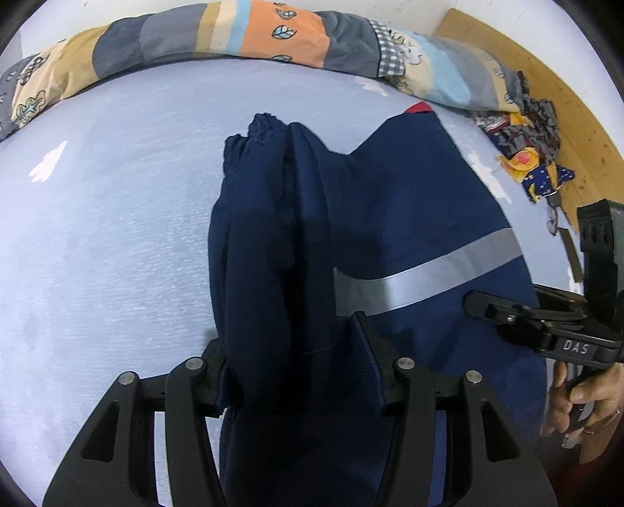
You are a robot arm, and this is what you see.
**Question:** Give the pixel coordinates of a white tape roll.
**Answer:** Not found

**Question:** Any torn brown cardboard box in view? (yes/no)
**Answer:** No

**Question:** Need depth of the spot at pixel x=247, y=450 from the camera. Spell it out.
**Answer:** Three inches

